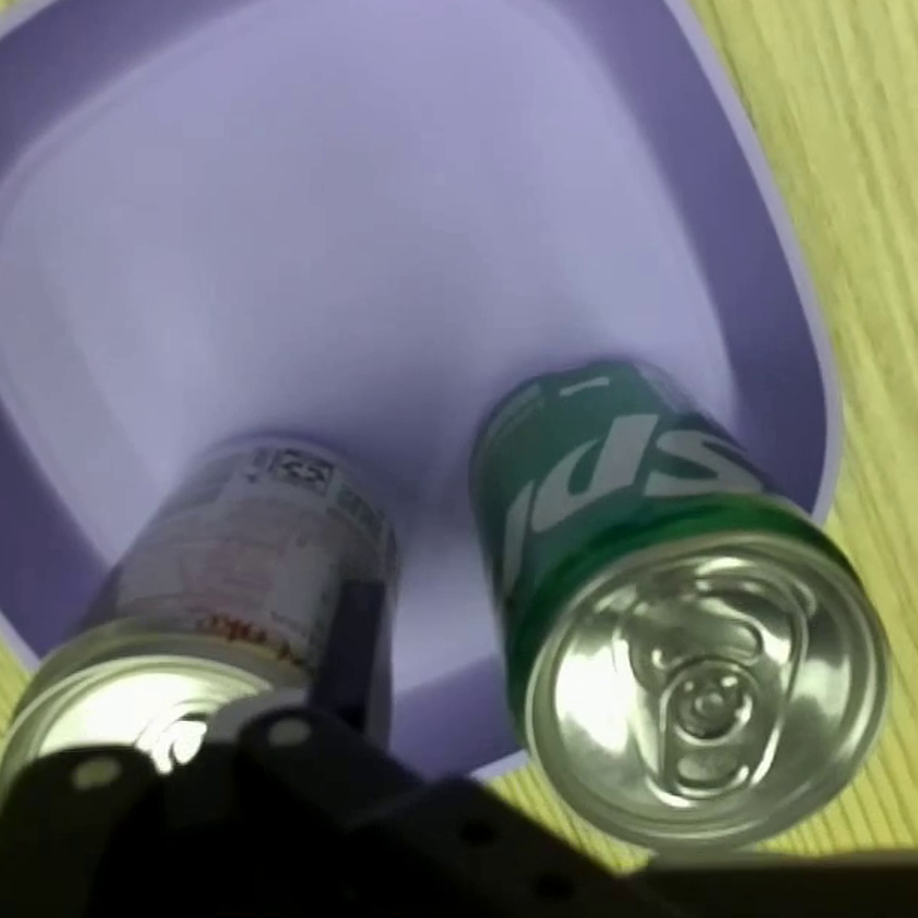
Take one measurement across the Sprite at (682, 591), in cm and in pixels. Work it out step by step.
Real size ≈ 5.1 cm
Endpoints: (507, 682), (814, 524)
Size in pixels = √((814 - 507)² + (682 - 524)²) = 345 px
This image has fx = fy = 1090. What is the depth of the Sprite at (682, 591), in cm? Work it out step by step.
Distance = focal length × real size / size in pixels = 1090 × 5.1 / 345 = 16.1 cm
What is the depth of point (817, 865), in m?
0.099
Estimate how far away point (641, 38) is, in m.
0.219
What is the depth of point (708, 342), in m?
0.248
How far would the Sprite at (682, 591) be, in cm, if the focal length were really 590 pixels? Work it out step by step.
Distance = focal length × real size / size in pixels = 590 × 5.1 / 345 = 8.7 cm
